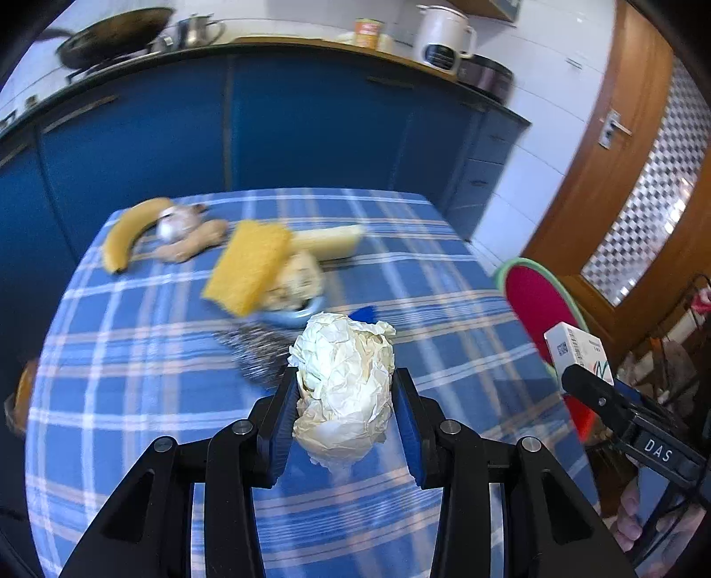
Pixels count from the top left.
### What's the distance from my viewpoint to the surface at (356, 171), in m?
It's 0.666 metres away.

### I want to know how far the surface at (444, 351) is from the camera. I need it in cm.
About 24.3 centimetres from the camera.

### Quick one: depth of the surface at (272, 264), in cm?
Maybe 19.4 centimetres.

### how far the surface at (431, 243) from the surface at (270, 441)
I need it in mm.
About 344 millimetres apart.

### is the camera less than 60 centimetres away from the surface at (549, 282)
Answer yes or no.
yes

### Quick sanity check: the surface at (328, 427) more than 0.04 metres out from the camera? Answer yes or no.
yes

